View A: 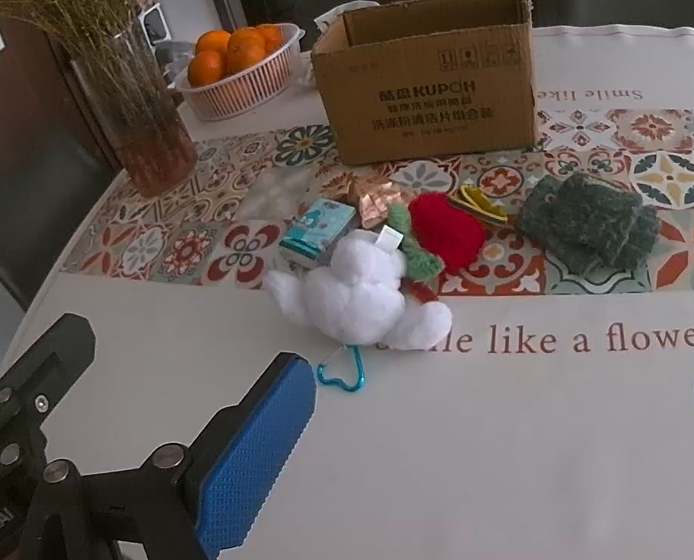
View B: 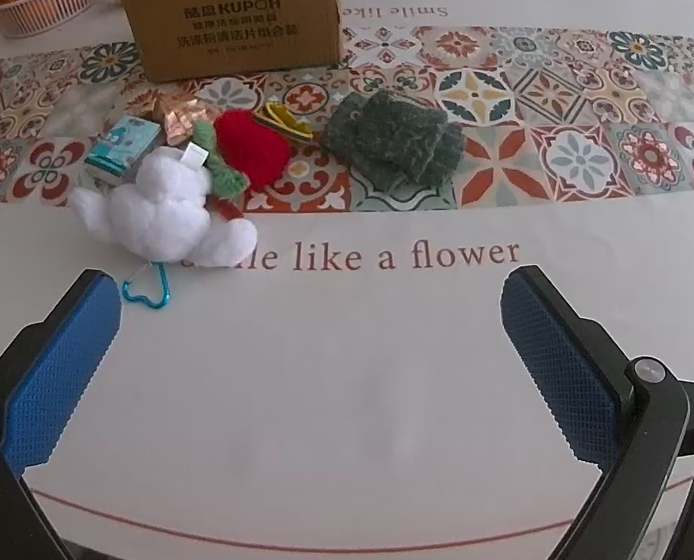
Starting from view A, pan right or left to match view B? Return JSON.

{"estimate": "right"}

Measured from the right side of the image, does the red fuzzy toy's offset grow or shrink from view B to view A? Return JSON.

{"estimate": "shrink"}

